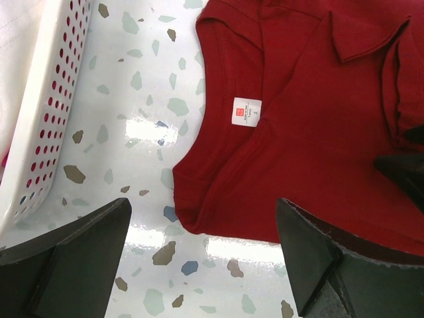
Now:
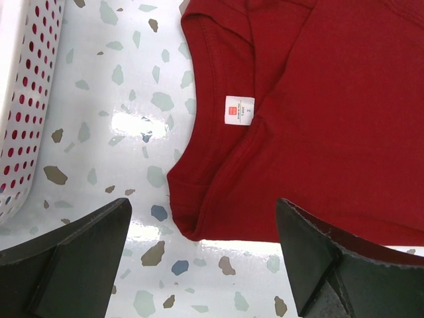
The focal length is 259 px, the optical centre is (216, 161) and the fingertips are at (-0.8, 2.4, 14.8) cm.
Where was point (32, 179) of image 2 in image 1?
[53, 177]
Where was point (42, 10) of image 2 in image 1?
[72, 20]
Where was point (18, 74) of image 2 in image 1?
[49, 78]
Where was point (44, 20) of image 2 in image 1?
[73, 29]
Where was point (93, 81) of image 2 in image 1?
[113, 86]
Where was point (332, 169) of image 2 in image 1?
[334, 174]
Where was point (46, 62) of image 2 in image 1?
[72, 67]
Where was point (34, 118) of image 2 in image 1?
[58, 120]
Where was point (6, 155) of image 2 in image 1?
[34, 153]
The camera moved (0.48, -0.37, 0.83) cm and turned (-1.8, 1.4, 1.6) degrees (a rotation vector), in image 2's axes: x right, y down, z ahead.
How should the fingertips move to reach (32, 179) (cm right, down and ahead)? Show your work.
In image 1: (53, 177)
Lens distortion: small
Corrected for the turn = (53, 177) rotated by (1.8, -1.4, -1.6) degrees = (45, 174)
Disparity in x = 45 - 32 = 13 px
Pixels from centre = 45 - 216 = -171 px
Depth = (focal length * move right - pixels from centre * move ahead) / disparity = (259 * 0.48 - (-171) * 0.83) / 13 = (124.32 - (-141.93)) / 13 = 266.25 / 13 = 20.5 cm
Right of the camera ~ -14.8 cm
Down from the camera ~ 1.5 cm
Offset = (right, down, depth) - fingertips = (-14.8, 1.5, 20.5) - (-0.8, 2.4, 14.8) = (-14.0, -0.9, 5.7) cm
Is that point where the fingertips would close? no
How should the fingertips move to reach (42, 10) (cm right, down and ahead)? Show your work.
In image 1: (72, 20)
Lens distortion: small
Corrected for the turn = (72, 20) rotated by (1.8, -1.4, -1.6) degrees = (57, 11)
Disparity in x = 57 - 42 = 15 px
Pixels from centre = 57 - 216 = -159 px
Depth = (focal length * move right - pixels from centre * move ahead) / disparity = (259 * 0.48 - (-159) * 0.83) / 15 = (124.32 - (-131.97)) / 15 = 256.29 / 15 = 17.1 cm
Right of the camera ~ -11.6 cm
Down from the camera ~ -10.1 cm
Offset = (right, down, depth) - fingertips = (-11.6, -10.1, 17.1) - (-0.8, 2.4, 14.8) = (-10.8, -12.5, 2.3) cm
Is that point where the fingertips would close? no
